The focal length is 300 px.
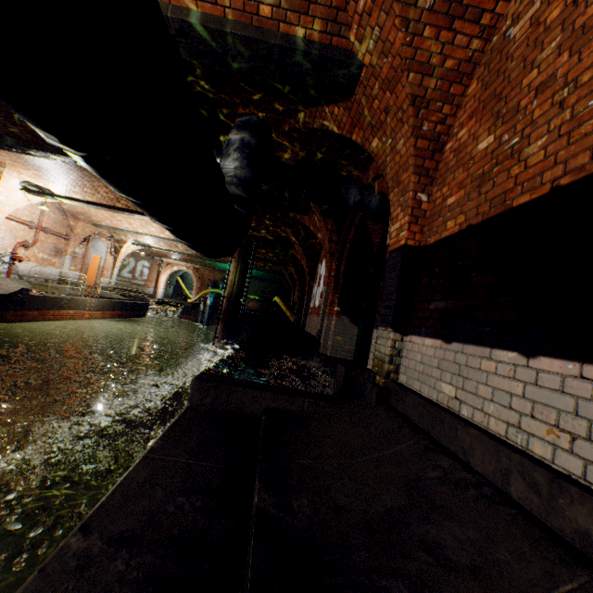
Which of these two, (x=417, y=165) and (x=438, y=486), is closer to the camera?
(x=438, y=486)

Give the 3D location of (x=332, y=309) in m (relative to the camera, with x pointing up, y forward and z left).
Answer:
(-0.36, 8.05, -0.97)

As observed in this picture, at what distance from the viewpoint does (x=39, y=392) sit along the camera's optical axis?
14.0 m

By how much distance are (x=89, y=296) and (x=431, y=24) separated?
21020mm

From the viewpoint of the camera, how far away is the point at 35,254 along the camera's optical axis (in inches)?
610

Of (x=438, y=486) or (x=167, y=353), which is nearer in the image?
(x=438, y=486)

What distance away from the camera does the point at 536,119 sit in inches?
82.9

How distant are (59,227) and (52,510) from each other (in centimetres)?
1467

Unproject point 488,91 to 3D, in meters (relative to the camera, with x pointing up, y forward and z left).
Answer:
(1.91, 2.76, -1.79)

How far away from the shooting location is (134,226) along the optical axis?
17156 millimetres

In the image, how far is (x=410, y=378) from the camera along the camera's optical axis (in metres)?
3.17

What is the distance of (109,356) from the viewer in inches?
808

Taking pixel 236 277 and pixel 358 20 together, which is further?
pixel 236 277

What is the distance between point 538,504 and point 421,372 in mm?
1529

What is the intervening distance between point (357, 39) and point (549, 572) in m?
4.57

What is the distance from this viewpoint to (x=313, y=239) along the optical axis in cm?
1240

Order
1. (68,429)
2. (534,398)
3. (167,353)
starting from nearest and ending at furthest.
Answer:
(534,398) → (68,429) → (167,353)

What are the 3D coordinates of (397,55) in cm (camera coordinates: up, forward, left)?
(250, 307, -104)

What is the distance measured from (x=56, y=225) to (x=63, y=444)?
38.3ft

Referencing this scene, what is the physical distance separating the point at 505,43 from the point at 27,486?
1431cm

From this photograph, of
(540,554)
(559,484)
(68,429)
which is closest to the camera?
(540,554)

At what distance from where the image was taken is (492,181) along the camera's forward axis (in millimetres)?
2455

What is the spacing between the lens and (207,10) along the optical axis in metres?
3.38
